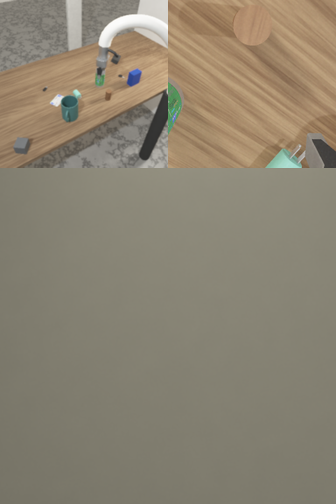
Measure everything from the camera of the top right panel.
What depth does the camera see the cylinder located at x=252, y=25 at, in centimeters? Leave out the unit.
19.6
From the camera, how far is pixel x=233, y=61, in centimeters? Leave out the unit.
26.9
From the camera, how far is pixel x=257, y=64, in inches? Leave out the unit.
10.7
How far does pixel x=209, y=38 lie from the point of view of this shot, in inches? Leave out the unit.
10.2
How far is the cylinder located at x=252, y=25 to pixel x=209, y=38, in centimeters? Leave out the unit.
7.9
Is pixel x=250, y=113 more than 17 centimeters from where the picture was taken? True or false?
true
